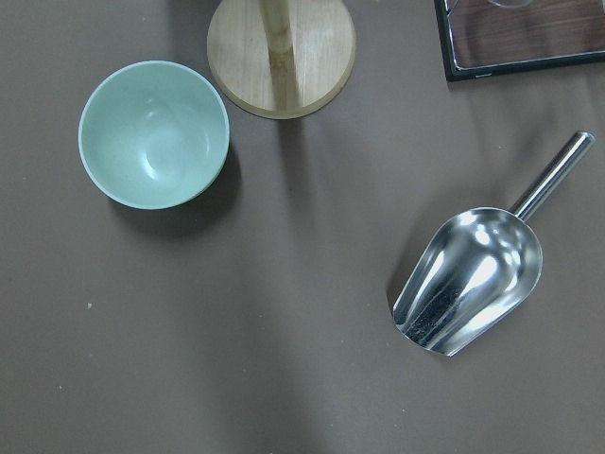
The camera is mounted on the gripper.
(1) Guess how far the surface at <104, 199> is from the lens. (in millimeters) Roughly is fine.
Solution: 440 millimeters
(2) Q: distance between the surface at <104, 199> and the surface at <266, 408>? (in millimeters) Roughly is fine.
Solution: 262 millimeters
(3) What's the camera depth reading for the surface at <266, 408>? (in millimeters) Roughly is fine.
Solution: 423 millimeters
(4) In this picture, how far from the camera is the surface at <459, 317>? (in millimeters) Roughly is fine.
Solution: 403 millimeters
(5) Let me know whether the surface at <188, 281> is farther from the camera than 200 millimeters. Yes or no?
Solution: yes
